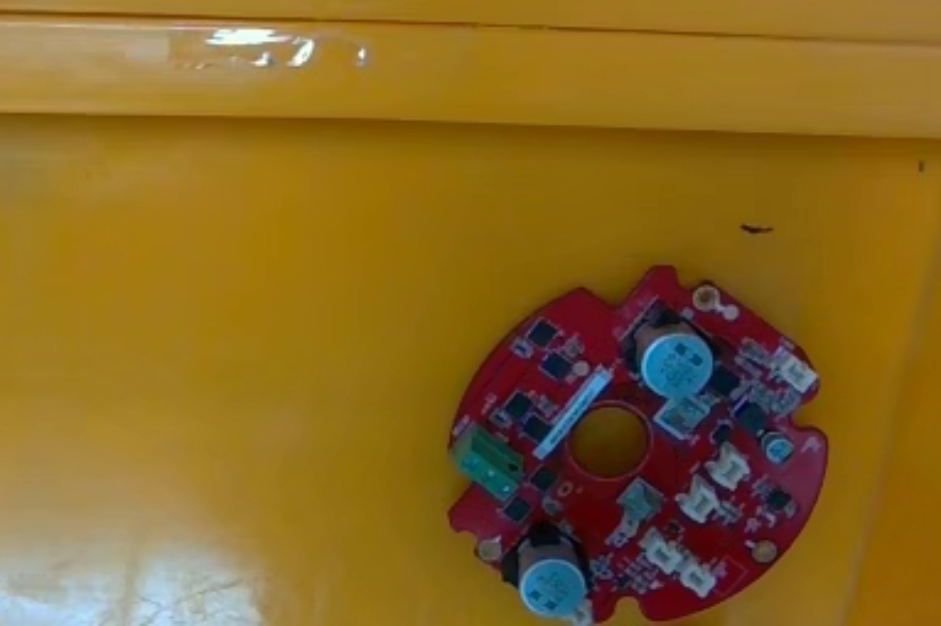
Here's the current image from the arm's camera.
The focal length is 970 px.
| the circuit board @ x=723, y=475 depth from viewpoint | 23.9 cm |
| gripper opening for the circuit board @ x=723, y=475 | 8.9 cm |
